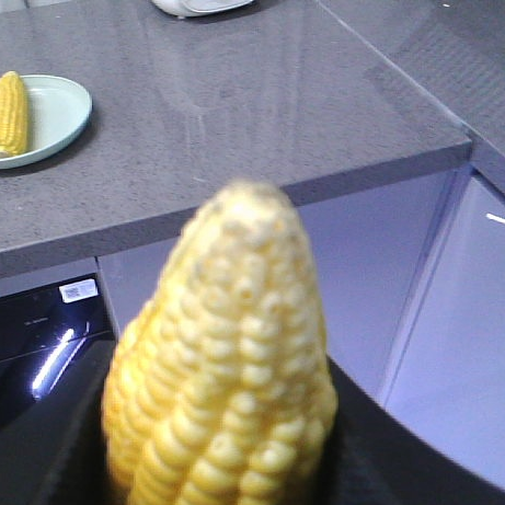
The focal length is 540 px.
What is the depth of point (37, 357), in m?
0.732
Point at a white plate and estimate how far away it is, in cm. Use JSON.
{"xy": [58, 103], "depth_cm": 73.4}
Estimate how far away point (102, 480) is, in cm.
9.4
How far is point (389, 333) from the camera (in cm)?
81.7
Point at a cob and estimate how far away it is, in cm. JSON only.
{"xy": [219, 405], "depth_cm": 7.8}
